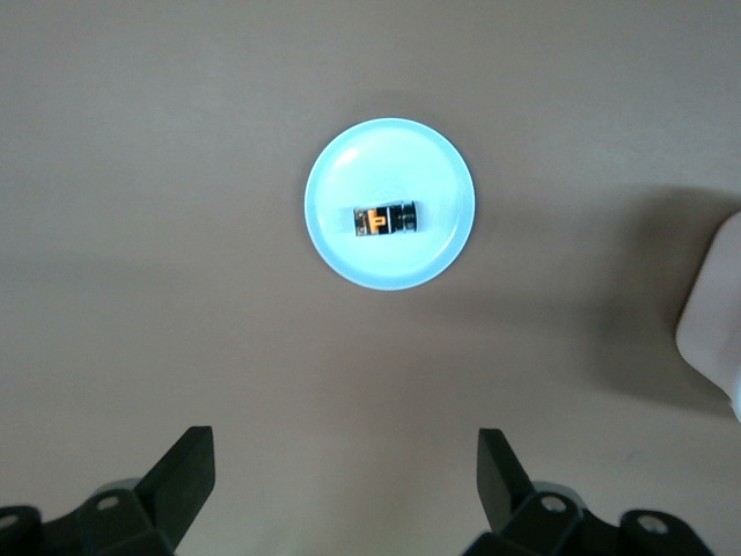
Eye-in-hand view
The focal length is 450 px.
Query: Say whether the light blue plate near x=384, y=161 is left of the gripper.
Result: No
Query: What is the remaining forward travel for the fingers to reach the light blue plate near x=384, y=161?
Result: 0.346 m
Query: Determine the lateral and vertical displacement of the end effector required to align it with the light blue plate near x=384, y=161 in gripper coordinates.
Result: 0.022 m right and 0.166 m up
